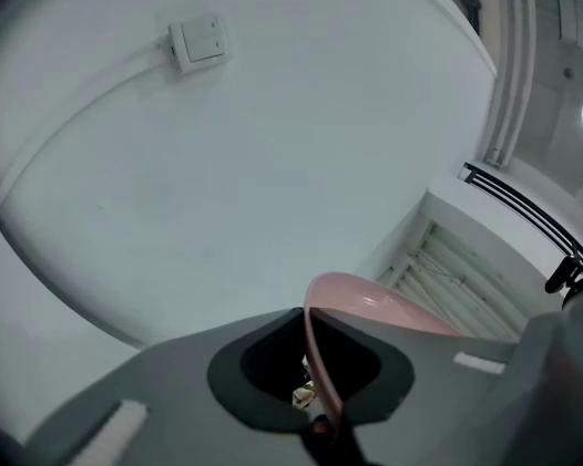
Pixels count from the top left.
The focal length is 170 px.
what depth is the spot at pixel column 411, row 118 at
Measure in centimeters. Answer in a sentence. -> The spot at pixel column 411, row 118 is at a depth of 48.1 centimeters.
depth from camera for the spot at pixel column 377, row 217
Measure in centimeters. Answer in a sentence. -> The distance from the camera to the spot at pixel column 377, row 217 is 75.6 centimeters.
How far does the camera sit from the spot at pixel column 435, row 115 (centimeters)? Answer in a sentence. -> The estimated depth of the spot at pixel column 435, row 115 from the camera is 53.5 centimeters.
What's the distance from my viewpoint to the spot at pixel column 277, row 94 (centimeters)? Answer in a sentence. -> Looking through the camera, the spot at pixel column 277, row 94 is about 27.6 centimeters away.
